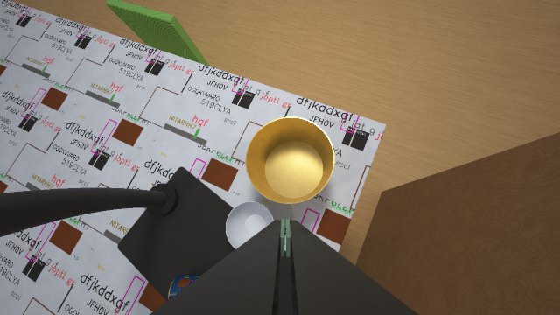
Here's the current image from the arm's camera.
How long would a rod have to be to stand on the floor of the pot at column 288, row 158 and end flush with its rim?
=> 4.6in.
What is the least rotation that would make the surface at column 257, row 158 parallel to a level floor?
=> 81 deg.
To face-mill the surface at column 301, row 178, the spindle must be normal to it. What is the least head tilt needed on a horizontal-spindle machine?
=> 90 deg.
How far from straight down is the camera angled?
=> 16 deg.
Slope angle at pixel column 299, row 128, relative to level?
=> 81 deg.
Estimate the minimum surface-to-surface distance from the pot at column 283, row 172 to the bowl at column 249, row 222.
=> 1.2in.
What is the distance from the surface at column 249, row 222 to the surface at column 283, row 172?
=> 6.2in.
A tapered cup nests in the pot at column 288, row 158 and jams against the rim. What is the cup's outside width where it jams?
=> 7.5in.
